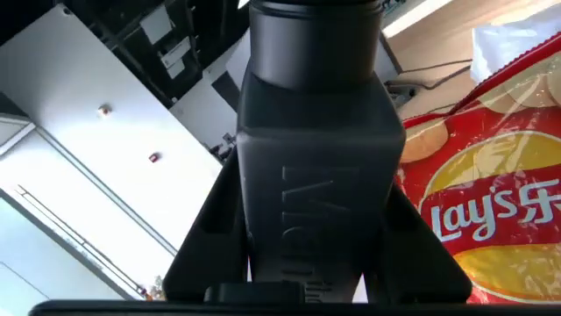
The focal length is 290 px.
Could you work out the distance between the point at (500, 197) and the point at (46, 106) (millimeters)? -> Approximately 3351 mm.
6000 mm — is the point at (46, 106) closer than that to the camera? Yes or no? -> yes
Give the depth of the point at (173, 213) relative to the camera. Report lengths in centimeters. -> Roughly 286.9 cm.
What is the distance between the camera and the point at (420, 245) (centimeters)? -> That's 7.8 cm.
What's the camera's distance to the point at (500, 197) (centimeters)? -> 15.0 cm from the camera.
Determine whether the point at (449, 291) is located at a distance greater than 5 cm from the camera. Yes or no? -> yes
